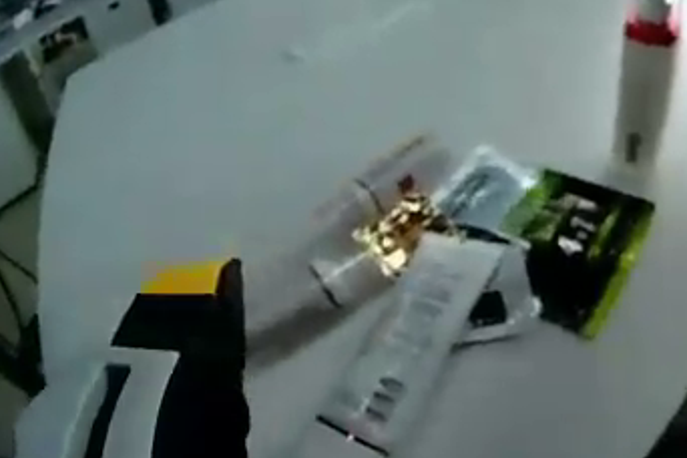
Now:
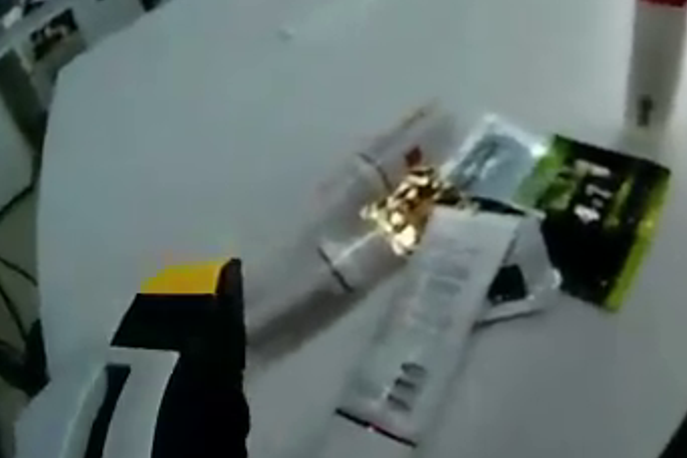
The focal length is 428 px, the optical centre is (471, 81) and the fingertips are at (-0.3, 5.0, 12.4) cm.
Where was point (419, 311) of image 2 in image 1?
[401, 331]
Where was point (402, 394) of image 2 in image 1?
[380, 407]
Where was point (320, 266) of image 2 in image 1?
[311, 283]
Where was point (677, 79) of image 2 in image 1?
[665, 117]
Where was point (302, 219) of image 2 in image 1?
[297, 238]
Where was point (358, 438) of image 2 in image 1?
[336, 445]
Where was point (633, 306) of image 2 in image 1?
[610, 334]
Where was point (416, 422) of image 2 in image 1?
[391, 433]
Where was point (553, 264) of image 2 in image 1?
[534, 292]
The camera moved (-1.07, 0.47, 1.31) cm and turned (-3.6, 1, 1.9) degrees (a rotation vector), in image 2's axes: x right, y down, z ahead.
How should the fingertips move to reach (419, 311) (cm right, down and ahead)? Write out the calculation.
Match in image 1: (401, 331)
Lens distortion: too large to triangulate
Depth by eye ≈ 20.2 cm
Right of the camera ≈ -2.8 cm
Down from the camera ≈ 12.2 cm
Offset = (right, down, depth) − fingertips = (-2.8, 12.2, 20.2) − (-0.3, 5.0, 12.4) = (-2.5, 7.2, 7.8) cm
Is that point where the fingertips would close? no
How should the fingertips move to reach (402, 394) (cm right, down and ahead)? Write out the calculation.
Match in image 1: (380, 407)
Lens distortion: too large to triangulate
Depth by eye ≈ 16.0 cm
Right of the camera ≈ -3.3 cm
Down from the camera ≈ 14.8 cm
Offset = (right, down, depth) − fingertips = (-3.3, 14.8, 16.0) − (-0.3, 5.0, 12.4) = (-3.0, 9.8, 3.6) cm
Is that point where the fingertips would close? no
